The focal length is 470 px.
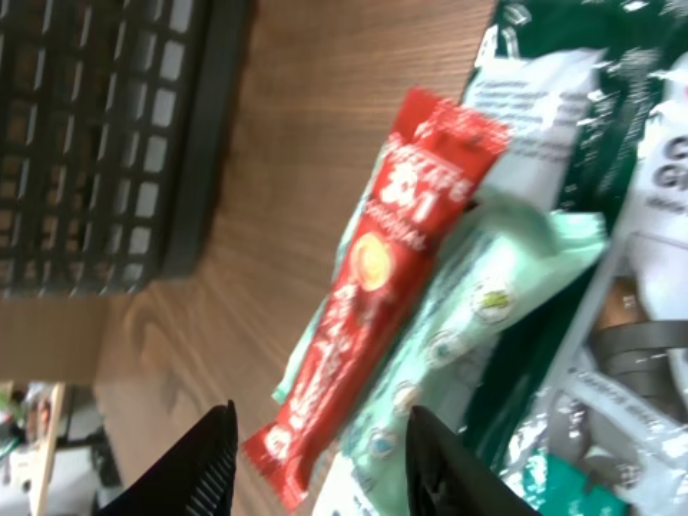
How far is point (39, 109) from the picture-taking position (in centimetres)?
29.2

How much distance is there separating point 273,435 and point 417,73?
0.17 m

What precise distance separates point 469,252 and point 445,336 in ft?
0.08

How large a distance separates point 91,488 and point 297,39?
8.813 feet

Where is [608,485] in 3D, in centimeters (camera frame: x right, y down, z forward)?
(6.7, 5.7, 12.0)

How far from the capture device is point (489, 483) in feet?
0.21

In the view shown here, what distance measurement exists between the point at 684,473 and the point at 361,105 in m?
0.20

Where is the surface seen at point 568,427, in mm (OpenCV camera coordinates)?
(62, 47, 130)

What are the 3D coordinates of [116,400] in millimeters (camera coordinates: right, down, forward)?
(-288, 181, 573)

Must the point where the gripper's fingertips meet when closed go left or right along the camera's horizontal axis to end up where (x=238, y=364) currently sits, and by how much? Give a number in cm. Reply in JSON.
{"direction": "left", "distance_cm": 6.8}

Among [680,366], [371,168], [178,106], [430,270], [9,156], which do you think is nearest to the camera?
[680,366]

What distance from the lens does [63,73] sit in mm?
297

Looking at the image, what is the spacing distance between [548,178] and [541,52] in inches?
1.74

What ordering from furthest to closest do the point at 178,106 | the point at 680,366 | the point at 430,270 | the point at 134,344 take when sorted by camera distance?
1. the point at 134,344
2. the point at 178,106
3. the point at 430,270
4. the point at 680,366

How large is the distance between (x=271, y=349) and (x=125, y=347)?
1.181 ft

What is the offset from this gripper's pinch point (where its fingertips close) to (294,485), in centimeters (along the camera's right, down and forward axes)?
(-1.3, 4.8, 7.3)

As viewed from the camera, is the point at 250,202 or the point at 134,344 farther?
the point at 134,344

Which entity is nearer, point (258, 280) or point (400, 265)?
point (400, 265)

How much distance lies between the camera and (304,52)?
0.29 metres

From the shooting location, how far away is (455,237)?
136 millimetres

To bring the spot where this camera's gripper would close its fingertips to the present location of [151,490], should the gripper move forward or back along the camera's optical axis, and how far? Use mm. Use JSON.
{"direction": "back", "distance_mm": 36}

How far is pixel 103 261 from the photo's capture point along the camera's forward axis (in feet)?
1.14

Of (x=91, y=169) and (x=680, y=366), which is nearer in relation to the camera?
(x=680, y=366)

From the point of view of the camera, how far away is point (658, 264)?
0.384 ft

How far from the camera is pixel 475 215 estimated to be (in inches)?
5.29

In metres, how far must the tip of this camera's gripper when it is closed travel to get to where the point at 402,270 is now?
0.06

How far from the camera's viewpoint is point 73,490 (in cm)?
224.8
